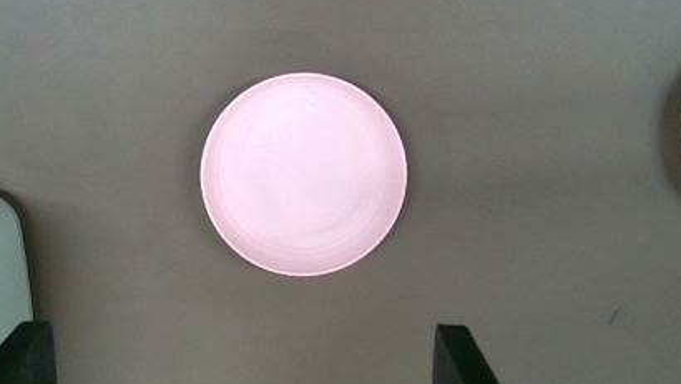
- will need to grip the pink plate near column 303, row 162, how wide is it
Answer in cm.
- roughly 20.1 cm
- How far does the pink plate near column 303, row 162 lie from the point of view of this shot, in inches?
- roughly 25.4 in
